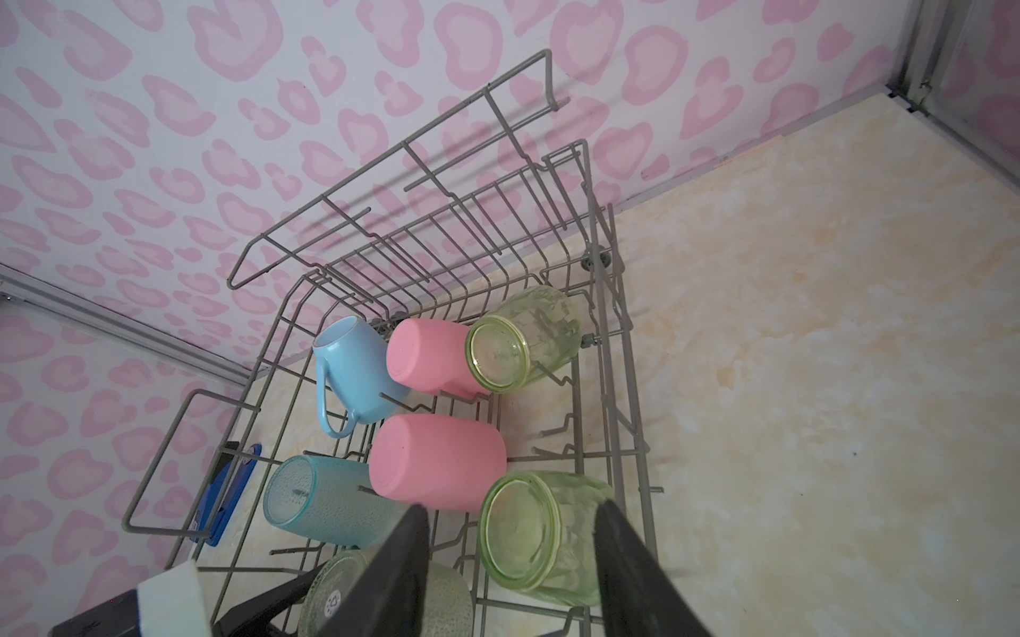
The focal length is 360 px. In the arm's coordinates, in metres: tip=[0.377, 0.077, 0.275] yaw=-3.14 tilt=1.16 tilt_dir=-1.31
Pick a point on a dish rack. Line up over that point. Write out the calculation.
Dish rack: at (405, 145)
Going straight down, the gripper lands at: (674, 568)
Error right in the picture: about -0.112 m
Error up in the picture: about 0.295 m
Picture right, in the arm's axes = (cos(yaw), sin(yaw)) = (cos(-3.14), sin(-3.14)) = (-1.000, -0.002)
Picture up, in the arm's axes = (-sin(yaw), cos(yaw)) = (0.002, -1.000)
Move = error right * picture right + error up * picture up = -0.112 * (-1.000, -0.002) + 0.295 * (0.002, -1.000) = (0.113, -0.295) m
Goal = tip + move = (0.377, 0.077) + (0.113, -0.295) = (0.490, -0.218) m
Distance to move = sqrt(0.113^2 + (-0.295)^2) = 0.316 m
Lined up before the move (within 0.02 m)? 0.316 >= 0.02, so no
